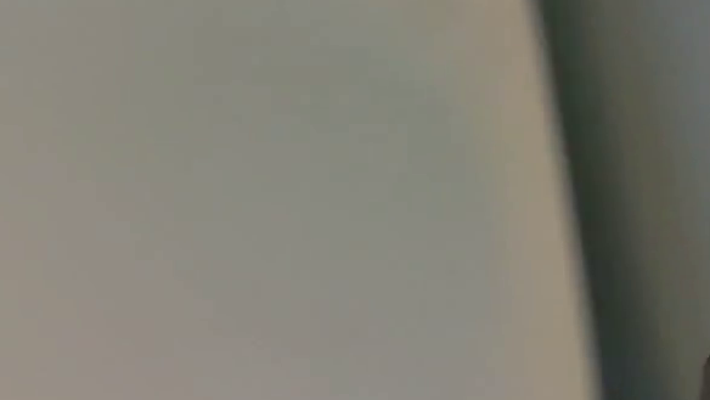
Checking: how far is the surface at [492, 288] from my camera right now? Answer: 35.5 centimetres.
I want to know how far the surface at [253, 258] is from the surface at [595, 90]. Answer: 15.1 centimetres.
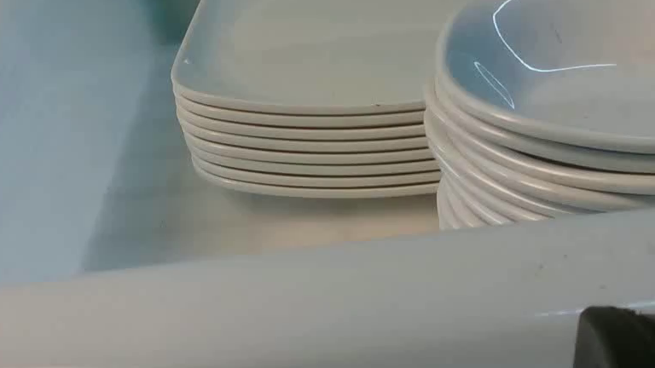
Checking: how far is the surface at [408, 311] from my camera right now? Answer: 14.4 centimetres.
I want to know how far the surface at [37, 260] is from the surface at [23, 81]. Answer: 8.5 centimetres.
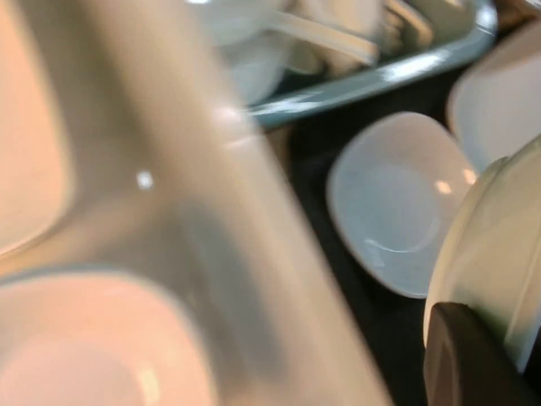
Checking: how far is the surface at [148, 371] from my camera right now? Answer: 23.0 centimetres.
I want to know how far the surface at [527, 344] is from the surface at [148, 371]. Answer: 17.9 centimetres.
